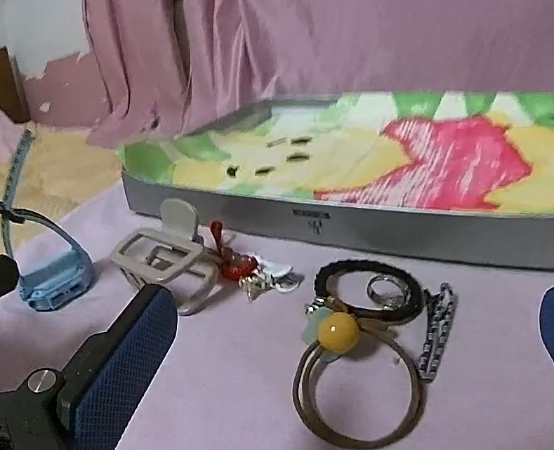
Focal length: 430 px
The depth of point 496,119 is 37 centimeters.
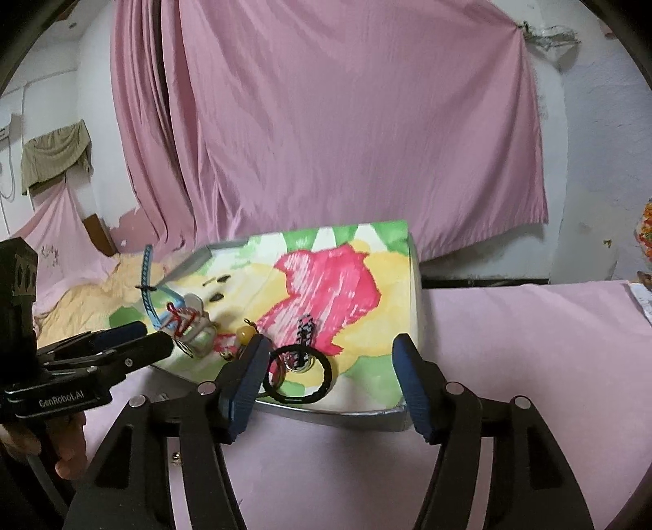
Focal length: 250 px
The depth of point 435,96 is 66 centimeters.
